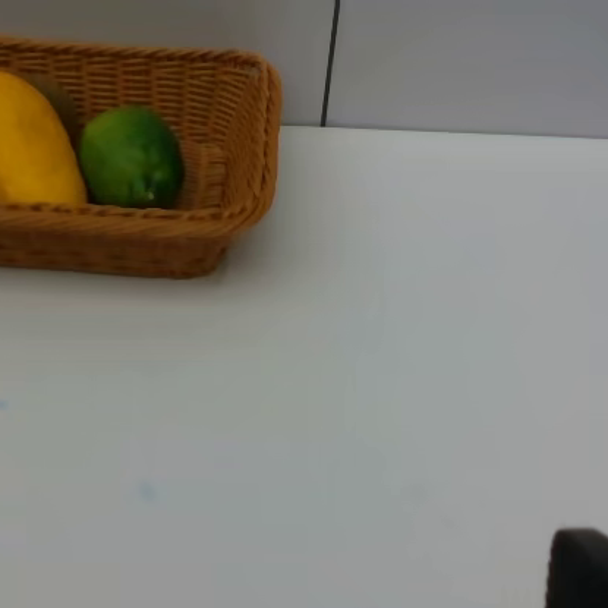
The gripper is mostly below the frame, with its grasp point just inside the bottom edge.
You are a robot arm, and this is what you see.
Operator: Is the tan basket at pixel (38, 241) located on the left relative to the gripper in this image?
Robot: yes
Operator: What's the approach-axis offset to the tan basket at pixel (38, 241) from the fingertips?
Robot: about 40 centimeters
